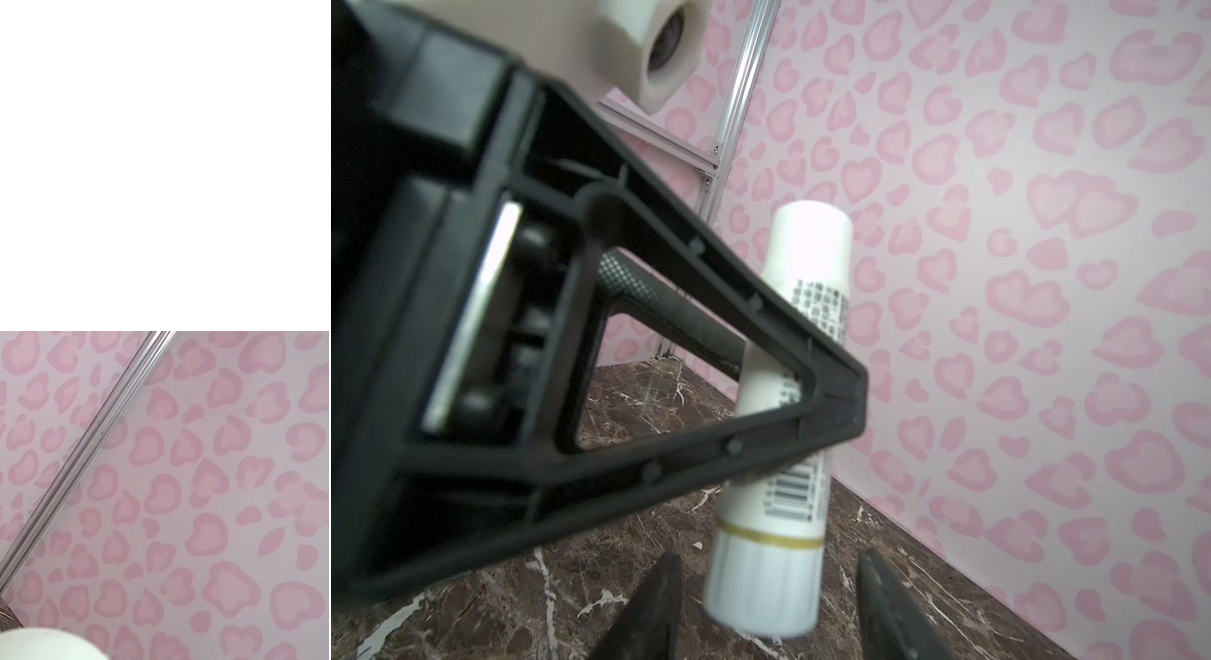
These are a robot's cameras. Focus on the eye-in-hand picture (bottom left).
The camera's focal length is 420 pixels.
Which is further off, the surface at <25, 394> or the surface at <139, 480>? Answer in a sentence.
Of the surface at <25, 394> and the surface at <139, 480>, the camera is farther from the surface at <139, 480>.
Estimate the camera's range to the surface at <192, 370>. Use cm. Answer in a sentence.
From where the picture was taken, the surface at <192, 370> is about 87.1 cm away.
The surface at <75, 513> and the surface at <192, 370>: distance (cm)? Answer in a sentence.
The segment joining the surface at <75, 513> and the surface at <192, 370> has a length of 32.7 cm.
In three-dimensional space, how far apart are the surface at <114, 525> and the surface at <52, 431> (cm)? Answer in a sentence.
Going straight from the surface at <114, 525> to the surface at <52, 431> covers 20.8 cm.
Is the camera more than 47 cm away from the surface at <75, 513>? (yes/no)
Yes.
